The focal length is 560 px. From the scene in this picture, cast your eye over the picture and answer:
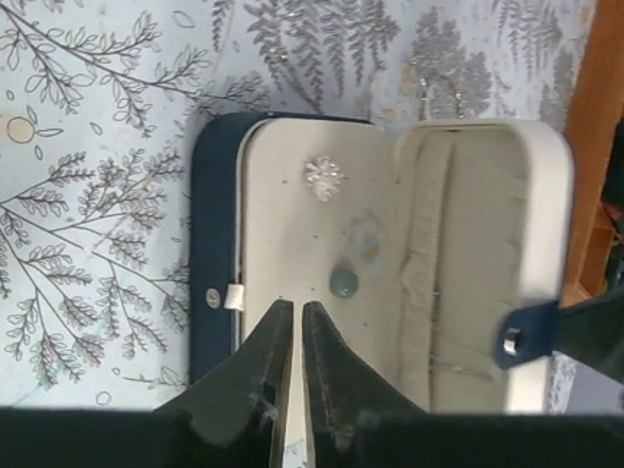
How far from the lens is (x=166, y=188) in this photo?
0.236 m

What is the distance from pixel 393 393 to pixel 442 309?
0.184m

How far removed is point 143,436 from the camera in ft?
0.109

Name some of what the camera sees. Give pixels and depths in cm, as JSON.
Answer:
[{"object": "green bead", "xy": [344, 279], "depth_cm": 27.1}]

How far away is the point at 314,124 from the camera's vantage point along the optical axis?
24.8 cm

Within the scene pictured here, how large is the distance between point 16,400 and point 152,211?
0.088m

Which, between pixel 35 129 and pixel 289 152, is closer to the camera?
pixel 35 129

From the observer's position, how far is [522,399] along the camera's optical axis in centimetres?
22.6

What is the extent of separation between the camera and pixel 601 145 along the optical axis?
557mm

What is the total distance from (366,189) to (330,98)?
0.061m

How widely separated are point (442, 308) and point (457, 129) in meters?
0.083

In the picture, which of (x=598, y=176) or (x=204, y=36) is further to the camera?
(x=598, y=176)

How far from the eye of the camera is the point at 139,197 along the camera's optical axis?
22.7cm

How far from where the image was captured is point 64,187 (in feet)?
0.668

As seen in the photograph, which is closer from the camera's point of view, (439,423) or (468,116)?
(439,423)

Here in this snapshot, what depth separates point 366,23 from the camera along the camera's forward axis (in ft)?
1.055

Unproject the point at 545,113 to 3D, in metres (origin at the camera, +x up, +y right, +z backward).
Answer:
(0.116, 0.224, -0.541)

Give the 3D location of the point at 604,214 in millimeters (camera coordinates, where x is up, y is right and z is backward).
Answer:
(20, 301, -579)
